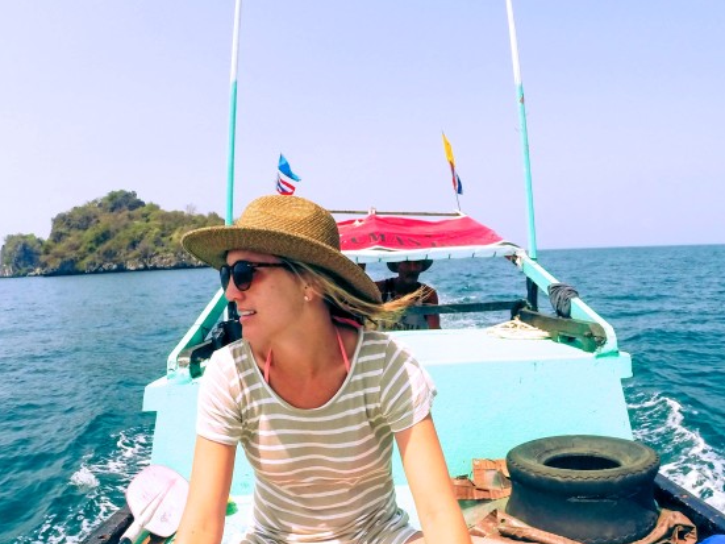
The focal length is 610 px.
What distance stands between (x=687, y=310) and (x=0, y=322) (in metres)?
34.9

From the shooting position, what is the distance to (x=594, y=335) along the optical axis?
15.9 ft

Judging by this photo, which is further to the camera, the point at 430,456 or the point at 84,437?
the point at 84,437

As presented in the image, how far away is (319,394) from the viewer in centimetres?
223

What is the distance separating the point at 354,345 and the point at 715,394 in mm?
11242

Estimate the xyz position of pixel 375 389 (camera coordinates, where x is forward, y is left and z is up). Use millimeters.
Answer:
(2224, -52, -436)

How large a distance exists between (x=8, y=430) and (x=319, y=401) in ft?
36.3

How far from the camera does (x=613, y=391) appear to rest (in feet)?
15.2

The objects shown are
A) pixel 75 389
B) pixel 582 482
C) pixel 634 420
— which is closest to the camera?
pixel 582 482

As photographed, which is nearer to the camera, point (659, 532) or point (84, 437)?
point (659, 532)

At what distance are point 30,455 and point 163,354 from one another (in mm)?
8415

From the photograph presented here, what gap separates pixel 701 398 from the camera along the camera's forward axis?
10.8 metres

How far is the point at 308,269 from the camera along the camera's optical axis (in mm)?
2115

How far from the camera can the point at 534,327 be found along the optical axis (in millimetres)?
6291

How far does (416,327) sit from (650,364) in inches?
316

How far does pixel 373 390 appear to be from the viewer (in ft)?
7.30

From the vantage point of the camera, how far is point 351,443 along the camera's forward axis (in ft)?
7.43

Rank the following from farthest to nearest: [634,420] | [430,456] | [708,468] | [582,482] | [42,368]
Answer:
[42,368], [634,420], [708,468], [582,482], [430,456]

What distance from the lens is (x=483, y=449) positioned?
4564mm

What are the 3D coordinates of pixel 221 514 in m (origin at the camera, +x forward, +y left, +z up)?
(2.17, 0.50, -0.87)

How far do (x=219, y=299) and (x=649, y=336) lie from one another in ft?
48.7

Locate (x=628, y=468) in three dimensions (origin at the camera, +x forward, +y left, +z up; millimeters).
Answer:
(3147, -1408, -1041)

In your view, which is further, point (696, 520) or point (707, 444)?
point (707, 444)
